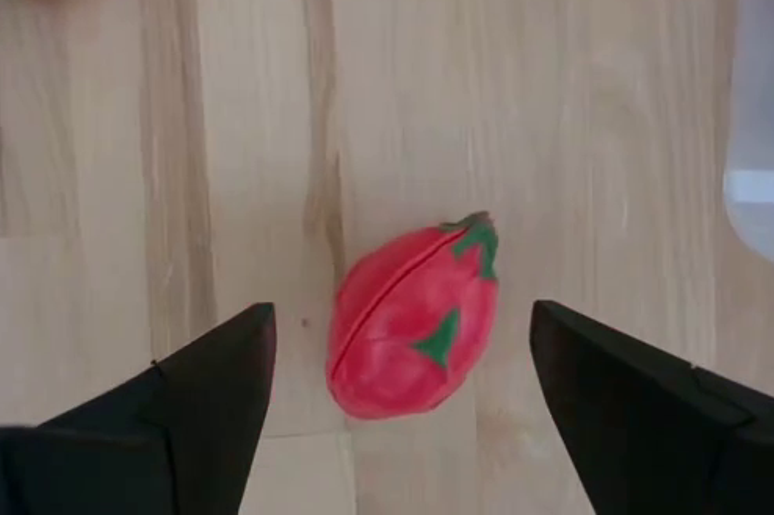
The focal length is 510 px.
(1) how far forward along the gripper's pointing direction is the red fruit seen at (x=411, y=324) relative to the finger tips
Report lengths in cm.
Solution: 2.8
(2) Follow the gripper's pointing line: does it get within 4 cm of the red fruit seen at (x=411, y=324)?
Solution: yes
